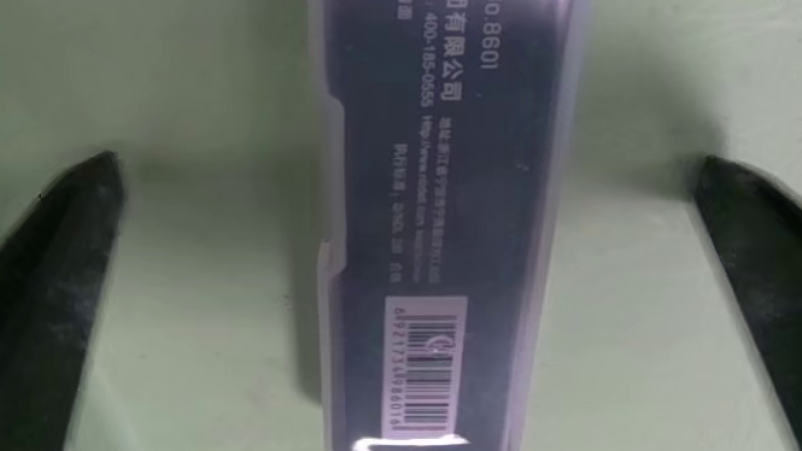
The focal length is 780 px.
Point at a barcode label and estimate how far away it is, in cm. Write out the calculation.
Position in the image: (422, 326)
Edge pixels: (384, 366), (460, 369)
Size in pixels = √((460 − 384)² + (369 − 366)²) = 76 px
Real size ≈ 1.3 cm
Depth = focal length × real size / size in pixels = 780 × 1.3 / 76 = 13.3 cm
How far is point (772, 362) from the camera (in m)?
0.101
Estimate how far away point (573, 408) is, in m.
0.154
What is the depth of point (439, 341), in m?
0.128
